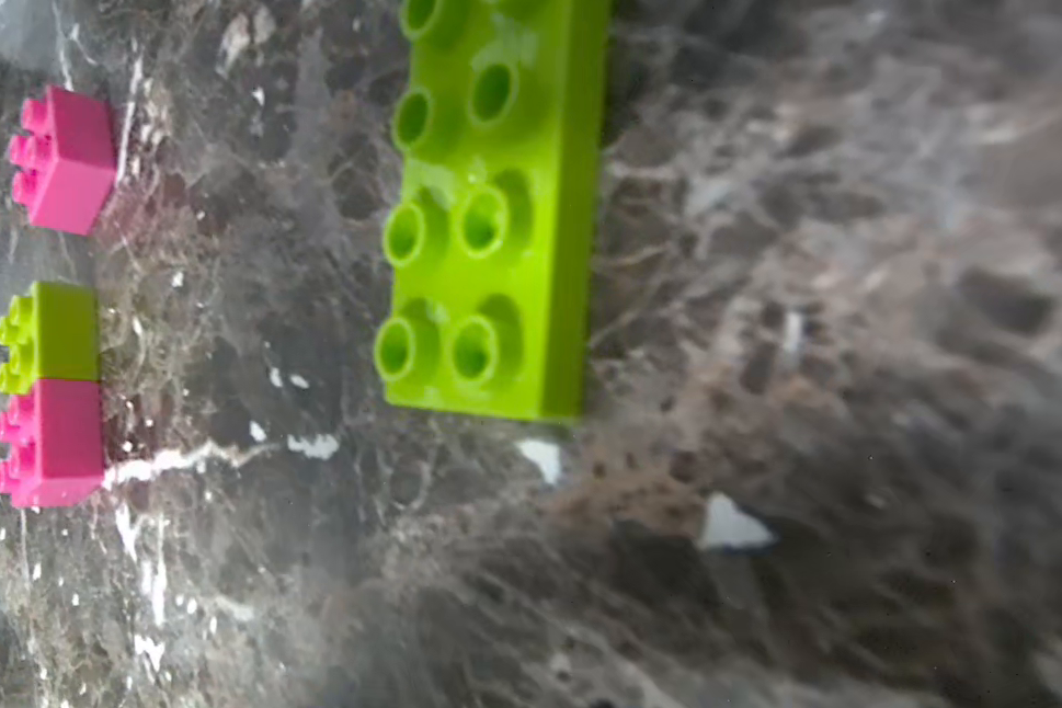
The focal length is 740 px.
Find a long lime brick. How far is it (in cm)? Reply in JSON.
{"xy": [494, 128], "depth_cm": 9.8}
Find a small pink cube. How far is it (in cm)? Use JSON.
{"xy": [64, 151], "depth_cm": 23.6}
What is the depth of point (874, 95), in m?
0.077
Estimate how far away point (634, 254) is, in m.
0.097
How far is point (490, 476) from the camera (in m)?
0.113
